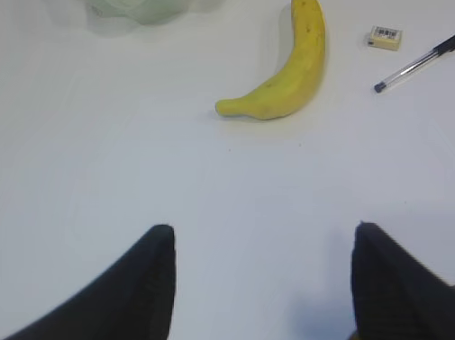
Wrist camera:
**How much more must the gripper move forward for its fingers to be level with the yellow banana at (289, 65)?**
about 325 millimetres

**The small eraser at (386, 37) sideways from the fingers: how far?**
right by 135 millimetres

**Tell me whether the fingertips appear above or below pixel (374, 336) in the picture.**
above

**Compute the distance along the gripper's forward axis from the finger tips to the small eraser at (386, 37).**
about 385 millimetres

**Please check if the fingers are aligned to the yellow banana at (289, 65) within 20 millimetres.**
no

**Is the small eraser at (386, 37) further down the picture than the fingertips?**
no

